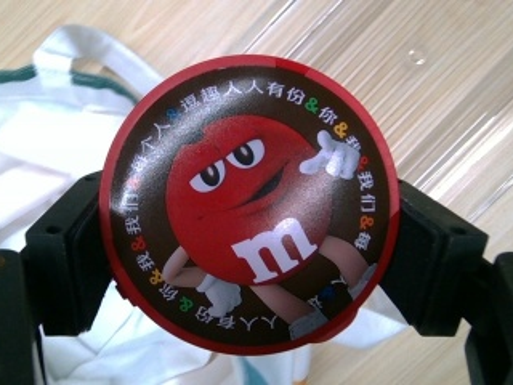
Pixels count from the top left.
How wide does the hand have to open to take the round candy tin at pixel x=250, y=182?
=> The round candy tin at pixel x=250, y=182: about 6.5cm.
